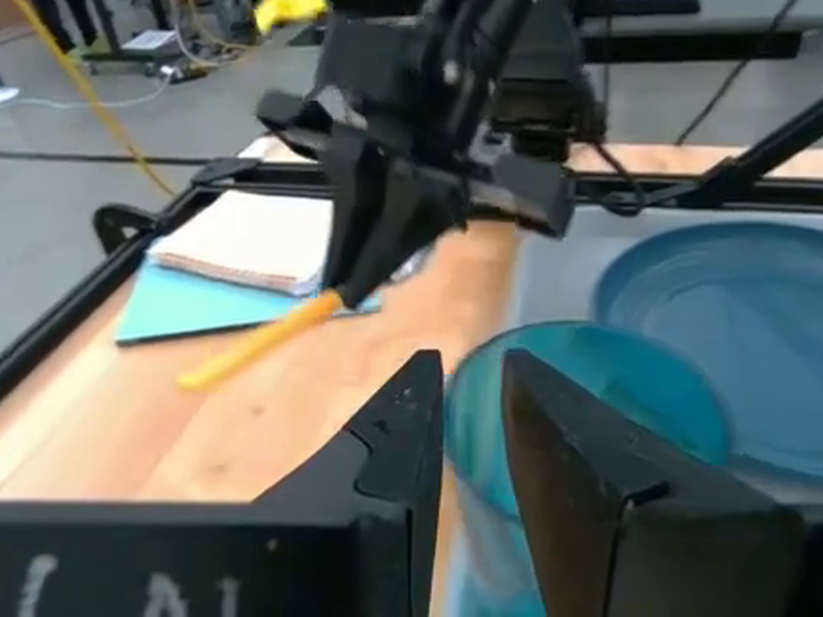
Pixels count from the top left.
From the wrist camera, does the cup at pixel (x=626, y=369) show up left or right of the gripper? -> Right.
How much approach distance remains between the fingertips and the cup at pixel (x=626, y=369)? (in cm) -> 9.9 centimetres.
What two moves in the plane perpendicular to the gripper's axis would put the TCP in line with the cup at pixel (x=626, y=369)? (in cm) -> Right 6.5 centimetres / down 4.8 centimetres.
